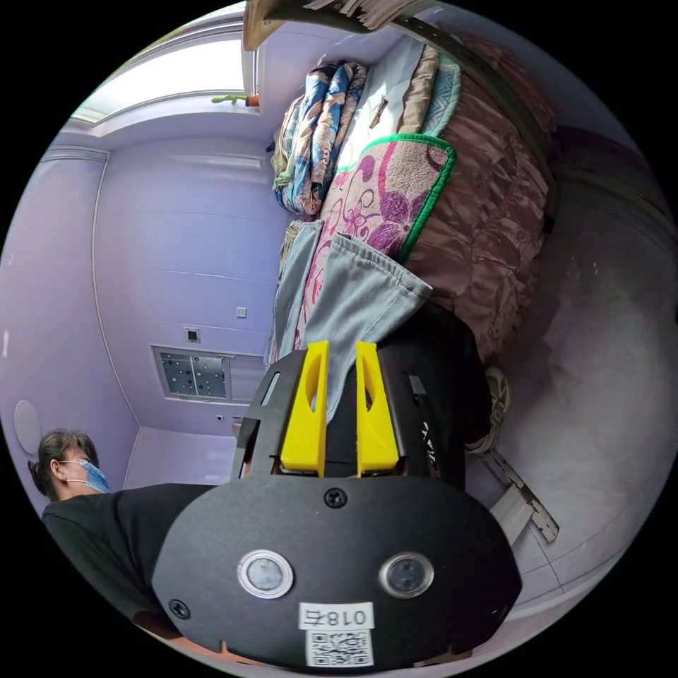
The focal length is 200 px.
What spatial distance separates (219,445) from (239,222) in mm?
2936

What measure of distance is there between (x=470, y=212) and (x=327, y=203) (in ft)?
1.474

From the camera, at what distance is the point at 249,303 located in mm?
1766

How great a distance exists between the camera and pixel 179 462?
1998 mm

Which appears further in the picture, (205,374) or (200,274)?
(205,374)

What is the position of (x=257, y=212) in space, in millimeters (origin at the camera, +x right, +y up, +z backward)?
(-699, 1113, -1349)

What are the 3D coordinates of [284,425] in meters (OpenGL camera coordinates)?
(-0.022, -0.030, -0.071)

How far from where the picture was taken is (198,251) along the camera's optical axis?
135.6 cm

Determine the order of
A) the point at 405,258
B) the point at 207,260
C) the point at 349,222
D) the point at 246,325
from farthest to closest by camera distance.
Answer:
the point at 246,325, the point at 207,260, the point at 349,222, the point at 405,258

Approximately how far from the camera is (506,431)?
437 millimetres

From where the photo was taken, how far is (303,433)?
0.225ft

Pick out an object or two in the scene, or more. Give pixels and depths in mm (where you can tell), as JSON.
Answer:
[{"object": "bed", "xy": [488, 234], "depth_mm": 276}, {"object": "masked person", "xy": [74, 459]}, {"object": "jeans", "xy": [363, 293]}]

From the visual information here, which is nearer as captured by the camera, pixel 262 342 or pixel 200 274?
pixel 200 274

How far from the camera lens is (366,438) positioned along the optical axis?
0.067 meters

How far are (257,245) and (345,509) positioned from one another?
1.870 metres

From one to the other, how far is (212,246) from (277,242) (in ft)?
1.895

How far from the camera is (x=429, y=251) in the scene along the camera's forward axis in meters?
0.258

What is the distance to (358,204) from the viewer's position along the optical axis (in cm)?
30.4
